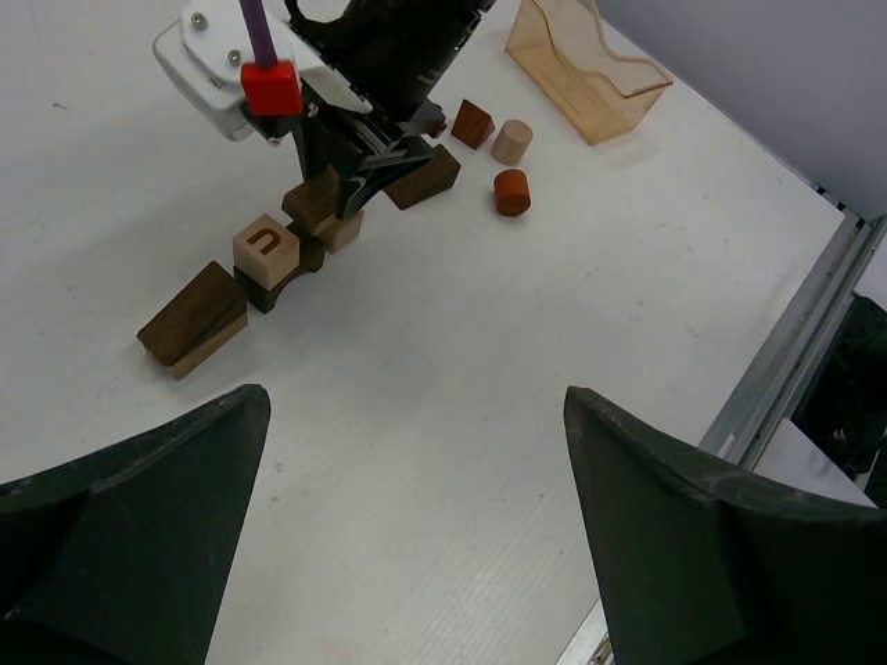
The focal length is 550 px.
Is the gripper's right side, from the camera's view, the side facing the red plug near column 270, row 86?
No
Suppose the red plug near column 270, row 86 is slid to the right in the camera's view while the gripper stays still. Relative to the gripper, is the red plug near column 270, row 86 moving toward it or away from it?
Toward it
